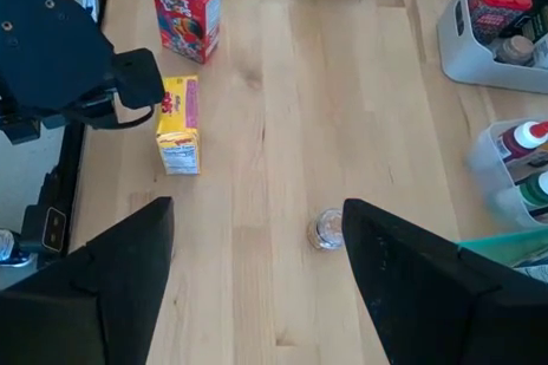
<question>Which direction, left or right, would a camera pan that heads toward the yellow carton at column 178, row 110?</question>
<answer>left</answer>
<question>With x increasing rightward, is the step dx from the image centre to the yellow carton at column 178, row 110 positive?</question>
<answer>no</answer>
